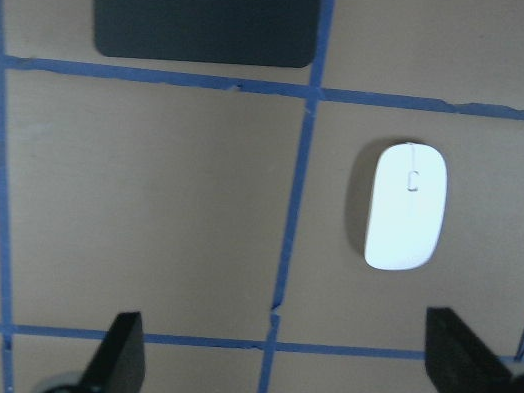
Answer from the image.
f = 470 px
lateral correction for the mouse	right
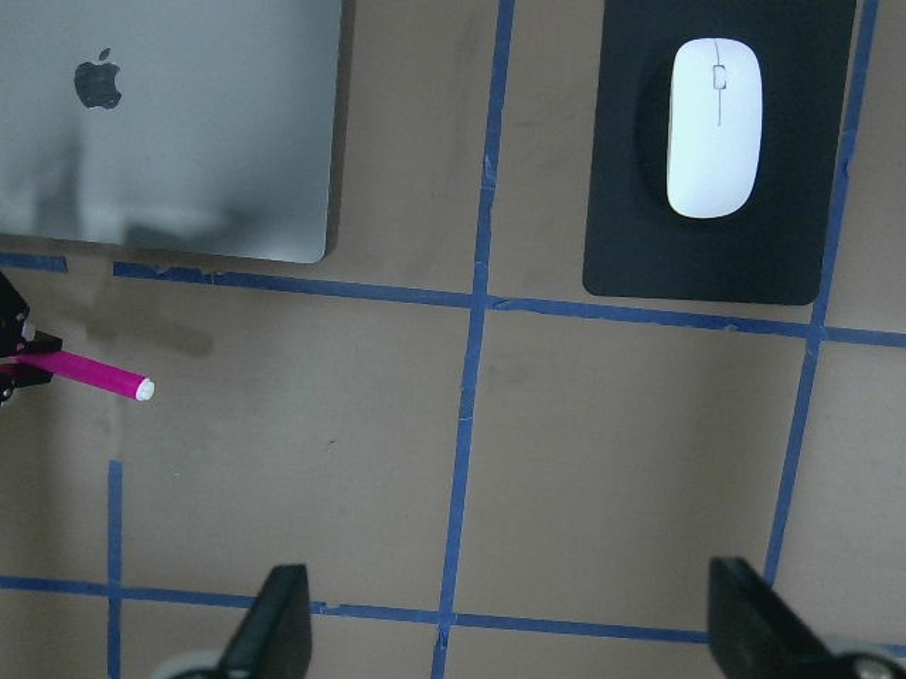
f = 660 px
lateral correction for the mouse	right
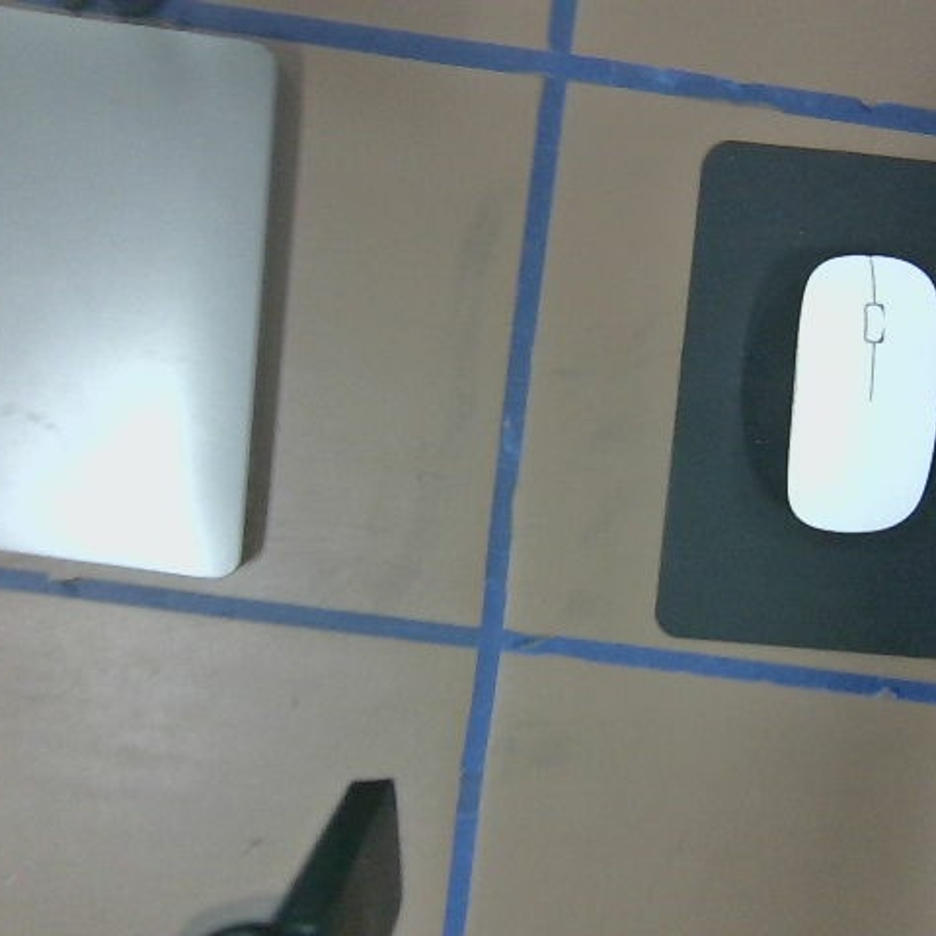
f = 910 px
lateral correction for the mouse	right
